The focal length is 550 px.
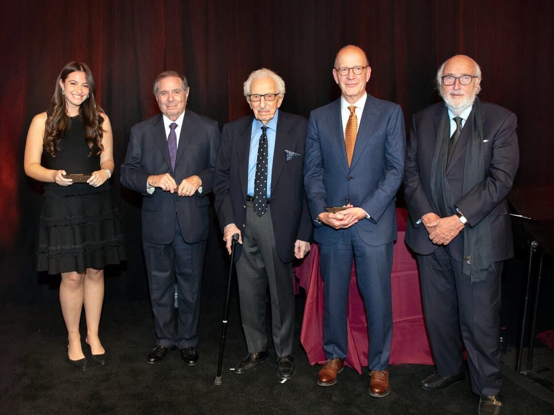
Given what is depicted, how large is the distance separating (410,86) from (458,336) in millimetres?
2345

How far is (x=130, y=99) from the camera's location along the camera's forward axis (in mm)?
4678

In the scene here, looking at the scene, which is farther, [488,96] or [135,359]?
[488,96]

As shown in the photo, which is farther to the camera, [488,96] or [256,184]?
[488,96]

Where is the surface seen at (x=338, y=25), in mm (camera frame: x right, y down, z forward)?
(514, -1518, 4630)

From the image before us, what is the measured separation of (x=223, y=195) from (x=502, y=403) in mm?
1910

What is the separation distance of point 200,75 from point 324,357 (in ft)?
8.50

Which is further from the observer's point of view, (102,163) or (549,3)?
(549,3)

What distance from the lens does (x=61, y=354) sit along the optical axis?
372 cm

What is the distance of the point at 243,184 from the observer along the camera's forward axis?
319 centimetres

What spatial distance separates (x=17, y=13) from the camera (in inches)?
177

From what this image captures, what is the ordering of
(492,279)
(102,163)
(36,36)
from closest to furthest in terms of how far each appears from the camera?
(492,279) → (102,163) → (36,36)

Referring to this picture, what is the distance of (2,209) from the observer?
15.3ft

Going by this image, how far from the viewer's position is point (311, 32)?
4.66 meters

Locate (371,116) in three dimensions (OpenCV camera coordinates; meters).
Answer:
(0.51, -0.49, 3.00)

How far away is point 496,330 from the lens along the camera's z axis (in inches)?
113

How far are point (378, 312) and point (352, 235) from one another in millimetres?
457

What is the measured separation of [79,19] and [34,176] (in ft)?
6.04

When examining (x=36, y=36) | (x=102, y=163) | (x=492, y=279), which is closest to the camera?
(x=492, y=279)

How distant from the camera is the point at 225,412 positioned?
114 inches

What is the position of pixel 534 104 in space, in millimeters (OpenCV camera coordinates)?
(2181, -871, 4689)

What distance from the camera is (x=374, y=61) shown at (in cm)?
466

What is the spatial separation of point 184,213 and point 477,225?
1678 millimetres
